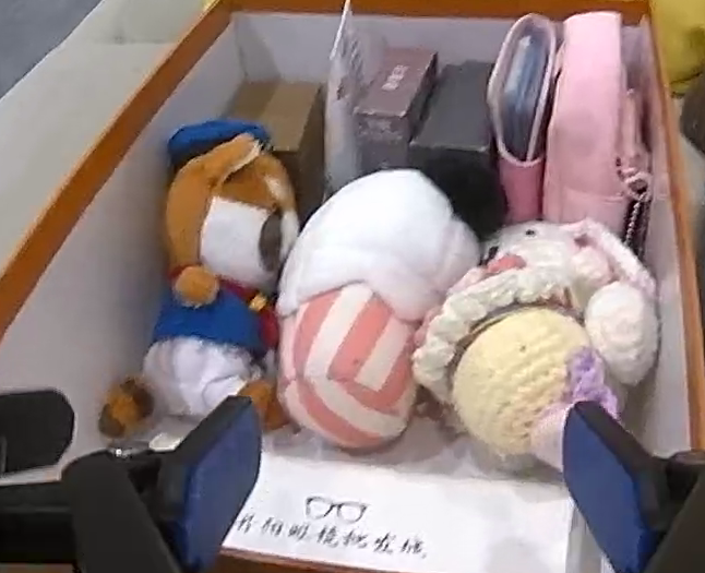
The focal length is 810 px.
The estimated depth of the surface at (372, 505) from the camera is 30.4 centimeters.
Between the surface at (372, 505) and the surface at (521, 210), the distance is 13.4 centimeters.
distance from the surface at (38, 409) to the surface at (247, 69) is roughly 26.7 centimeters
The surface at (470, 58) has a depth from the camera of 37.9 centimeters.
A string stretched from the surface at (342, 148) to the surface at (470, 58) would measure 8.9 centimeters.
